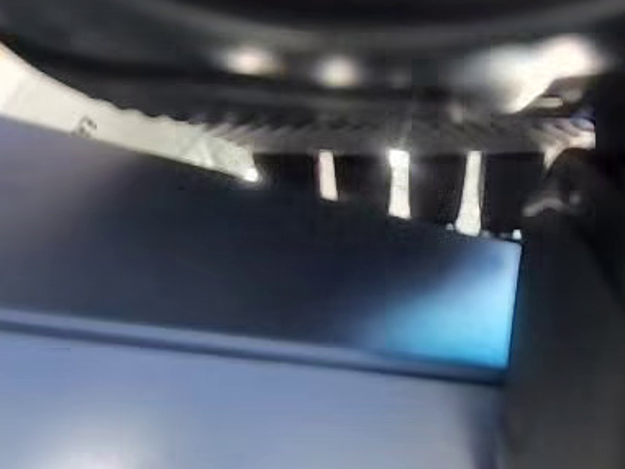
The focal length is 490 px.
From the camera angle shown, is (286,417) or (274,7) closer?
(274,7)

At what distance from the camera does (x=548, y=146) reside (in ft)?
0.192

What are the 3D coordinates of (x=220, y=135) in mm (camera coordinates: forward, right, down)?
(67, -11, -12)

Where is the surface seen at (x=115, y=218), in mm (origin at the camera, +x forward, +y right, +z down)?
(77, -27, -2)

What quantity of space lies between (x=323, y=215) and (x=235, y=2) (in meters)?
0.043

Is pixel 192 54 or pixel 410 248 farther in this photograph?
pixel 410 248

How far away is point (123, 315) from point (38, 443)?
0.026 metres

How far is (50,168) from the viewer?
0.270 ft

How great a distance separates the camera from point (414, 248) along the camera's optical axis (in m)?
0.084

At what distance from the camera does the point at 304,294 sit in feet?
0.238

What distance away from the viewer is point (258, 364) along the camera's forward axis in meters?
0.067

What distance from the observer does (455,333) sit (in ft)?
0.236

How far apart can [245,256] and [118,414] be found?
0.087ft

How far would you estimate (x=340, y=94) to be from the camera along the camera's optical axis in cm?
5.4

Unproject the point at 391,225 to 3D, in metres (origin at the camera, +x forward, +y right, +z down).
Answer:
(0.088, 0.014, -0.001)

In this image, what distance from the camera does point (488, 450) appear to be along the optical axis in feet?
0.255

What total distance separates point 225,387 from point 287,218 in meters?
0.028

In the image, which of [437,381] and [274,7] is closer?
[274,7]

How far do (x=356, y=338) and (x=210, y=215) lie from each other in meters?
0.030

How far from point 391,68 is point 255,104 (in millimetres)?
17

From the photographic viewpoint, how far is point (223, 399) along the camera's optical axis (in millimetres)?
71
